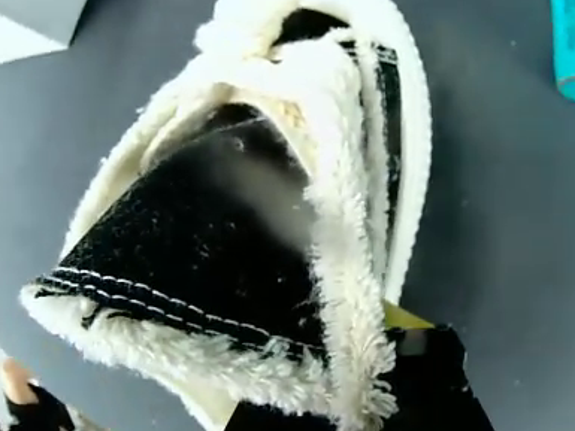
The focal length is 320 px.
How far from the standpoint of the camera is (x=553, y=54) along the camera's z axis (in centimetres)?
13.3

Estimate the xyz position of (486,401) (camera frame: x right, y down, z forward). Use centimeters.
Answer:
(13.2, 14.2, 16.7)

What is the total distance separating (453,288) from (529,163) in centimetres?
9.0

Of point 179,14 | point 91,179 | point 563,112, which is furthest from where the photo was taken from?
point 91,179

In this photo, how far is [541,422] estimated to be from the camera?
0.160 metres

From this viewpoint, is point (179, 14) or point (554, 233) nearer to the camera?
point (554, 233)

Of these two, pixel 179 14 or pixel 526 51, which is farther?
pixel 179 14

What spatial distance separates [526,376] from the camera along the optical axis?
15.9 cm

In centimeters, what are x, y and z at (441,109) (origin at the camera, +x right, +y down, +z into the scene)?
(8.5, -6.0, 15.5)

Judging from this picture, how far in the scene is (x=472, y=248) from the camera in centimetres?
15.9

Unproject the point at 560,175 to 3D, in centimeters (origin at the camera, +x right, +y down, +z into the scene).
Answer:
(16.9, -2.2, 14.3)

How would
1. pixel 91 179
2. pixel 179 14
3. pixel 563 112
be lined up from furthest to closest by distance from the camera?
pixel 91 179
pixel 179 14
pixel 563 112

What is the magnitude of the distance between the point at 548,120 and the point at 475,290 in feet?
0.391

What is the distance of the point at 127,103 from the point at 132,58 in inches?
1.31

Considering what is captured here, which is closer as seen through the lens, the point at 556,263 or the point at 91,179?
the point at 556,263

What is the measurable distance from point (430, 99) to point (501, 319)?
0.146 metres

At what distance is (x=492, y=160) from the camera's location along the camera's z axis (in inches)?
5.97

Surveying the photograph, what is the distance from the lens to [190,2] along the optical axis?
176mm

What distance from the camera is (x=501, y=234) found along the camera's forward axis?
6.09 inches

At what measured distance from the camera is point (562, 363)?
0.501 feet

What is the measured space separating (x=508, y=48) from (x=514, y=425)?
0.949ft

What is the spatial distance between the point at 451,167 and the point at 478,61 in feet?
0.229

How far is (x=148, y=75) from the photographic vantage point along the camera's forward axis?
0.185m
